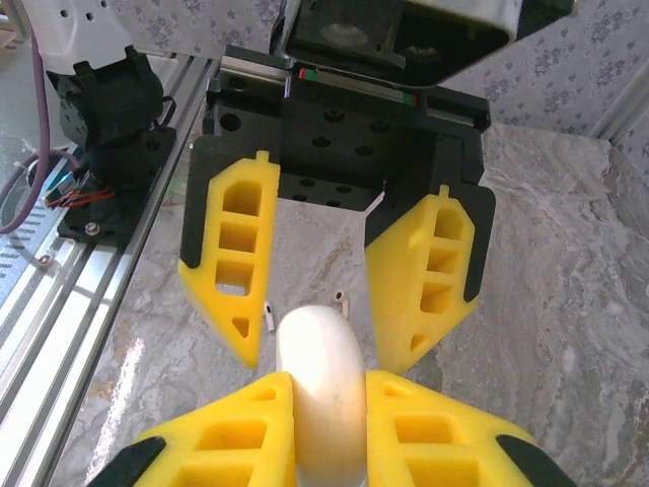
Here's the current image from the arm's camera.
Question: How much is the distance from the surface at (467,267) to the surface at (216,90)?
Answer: approx 0.107 meters

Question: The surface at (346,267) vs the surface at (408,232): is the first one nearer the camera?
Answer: No

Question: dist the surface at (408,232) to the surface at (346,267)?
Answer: 0.288 meters

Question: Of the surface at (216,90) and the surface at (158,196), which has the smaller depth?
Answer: Should be the surface at (216,90).

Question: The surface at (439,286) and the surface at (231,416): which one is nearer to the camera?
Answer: The surface at (231,416) is nearer the lens.

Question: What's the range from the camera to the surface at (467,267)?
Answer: Around 0.143 meters.

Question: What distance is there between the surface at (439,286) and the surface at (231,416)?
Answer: Roughly 0.093 meters in a straight line.

